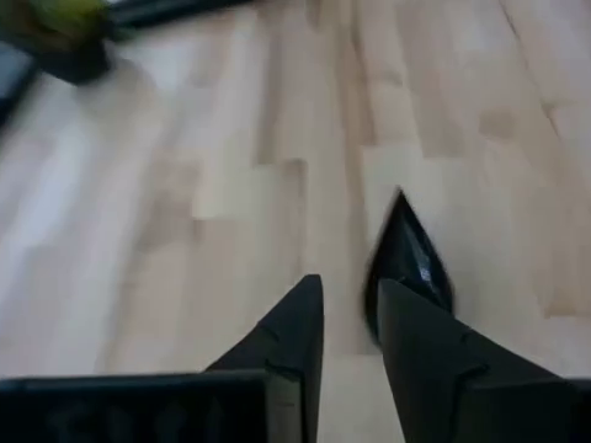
<question>The plate at (410, 265) — depth?</question>
<answer>Roughly 20.9 centimeters.</answer>
<question>Quick check: how far is the spot at (383, 403) from the spot at (257, 291)?</question>
<answer>Roughly 10.1 centimeters.</answer>
<question>From where this photo was taken, how far away is the spot at (4, 202)?</question>
<answer>Roughly 39.0 centimeters.</answer>
<question>From the camera's point of view, is the spot at (383, 403) more than 30 centimeters away? Return a boolean.</question>
<answer>False</answer>
